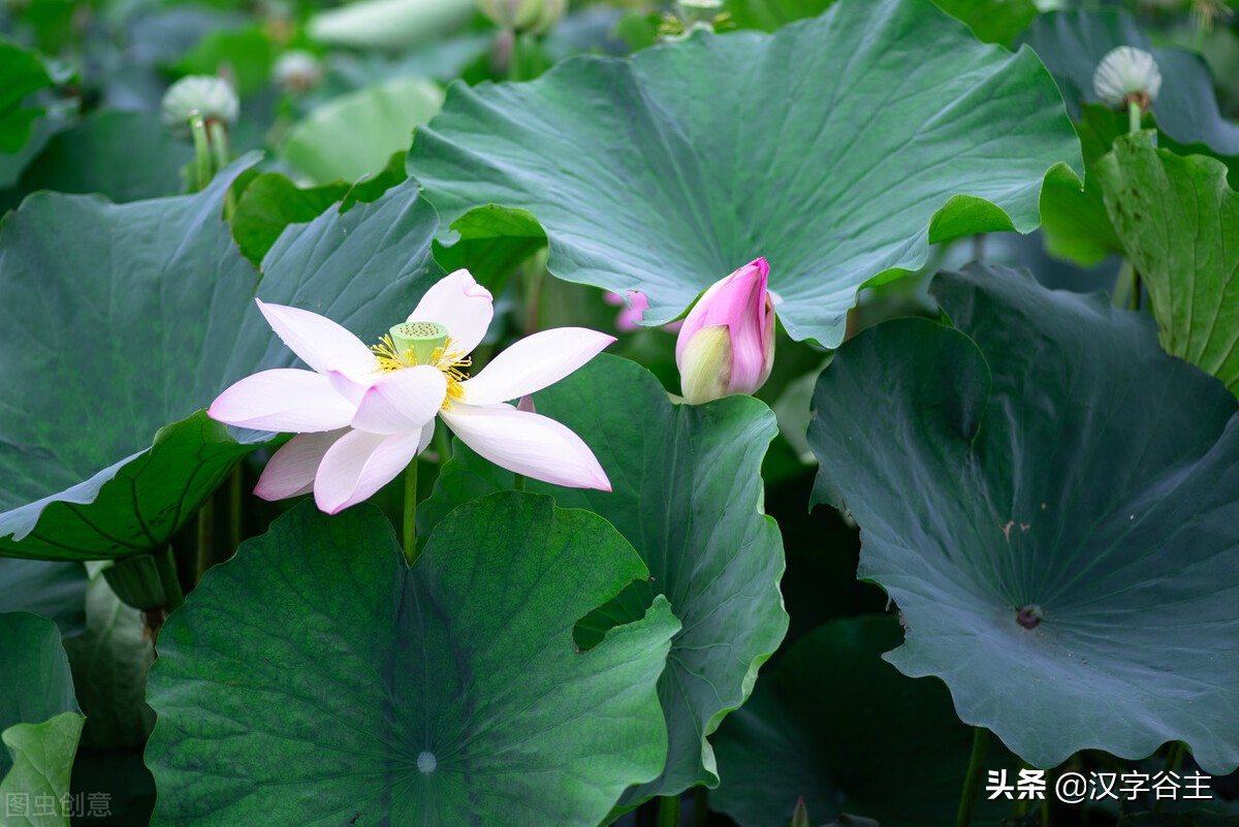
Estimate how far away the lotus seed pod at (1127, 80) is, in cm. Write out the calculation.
Endpoints: (1093, 77), (1162, 77)
Physical span ~ 4.1 cm
Apparent span = 1162 - 1093 = 69 px
Focal length ~ 3210 px
Depth = focal length * physical span / apparent span = 3210 * 4.1 / 69 = 190.7 cm
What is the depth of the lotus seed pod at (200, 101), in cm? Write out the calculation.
Endpoints: (160, 103), (238, 99)
Physical span ~ 5.0 cm
Apparent span = sqrt((238 - 160)**2 + (103 - 99)**2) = 78 px
Depth = focal length * physical span / apparent span = 3210 * 5.0 / 78 = 205.8 cm
